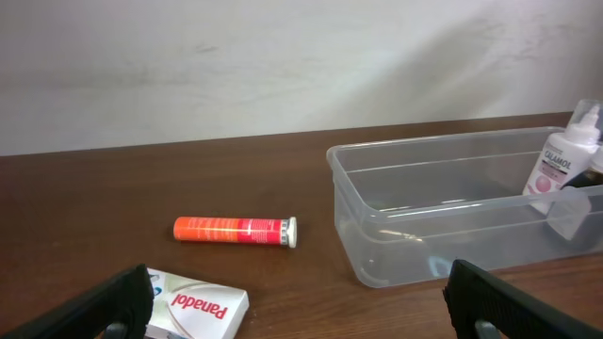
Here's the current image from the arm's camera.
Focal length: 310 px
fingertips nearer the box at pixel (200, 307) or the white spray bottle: box
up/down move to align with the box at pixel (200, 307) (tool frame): down: 5.5 inches
